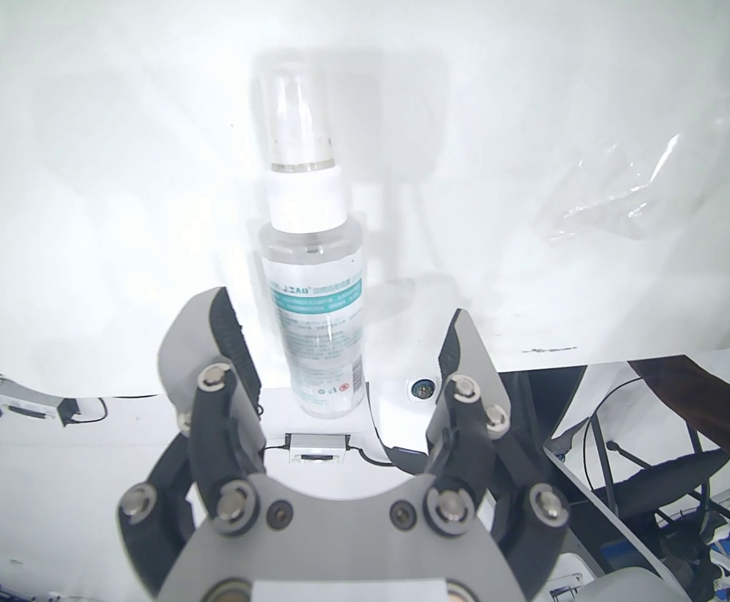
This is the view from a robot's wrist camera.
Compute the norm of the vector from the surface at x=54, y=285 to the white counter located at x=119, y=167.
Roughly 7.4 centimetres in a straight line.
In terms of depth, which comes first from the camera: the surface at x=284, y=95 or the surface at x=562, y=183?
Going with the surface at x=284, y=95.
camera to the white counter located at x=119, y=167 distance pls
It's about 10.3 centimetres away.
